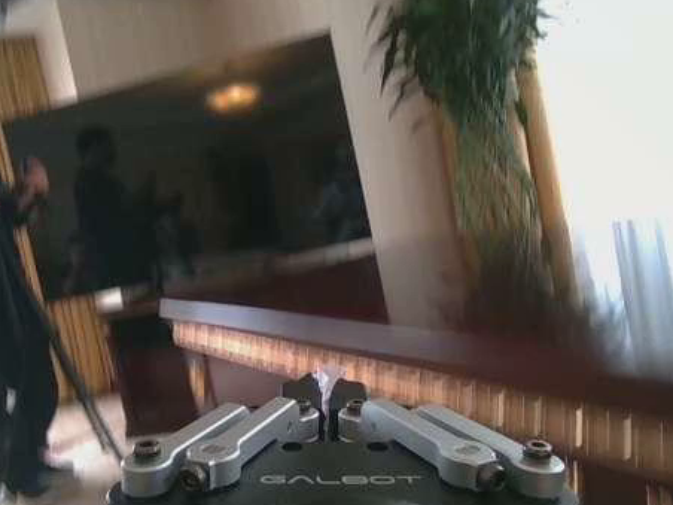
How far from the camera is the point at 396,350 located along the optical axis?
0.350 metres

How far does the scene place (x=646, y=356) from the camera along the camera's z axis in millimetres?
244

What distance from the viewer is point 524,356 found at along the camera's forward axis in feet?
0.899

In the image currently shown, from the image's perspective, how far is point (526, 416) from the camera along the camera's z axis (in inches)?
11.01

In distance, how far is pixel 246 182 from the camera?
2382mm

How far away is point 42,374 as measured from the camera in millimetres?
2035

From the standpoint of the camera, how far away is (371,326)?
36.7 cm

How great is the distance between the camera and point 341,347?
40.0 cm
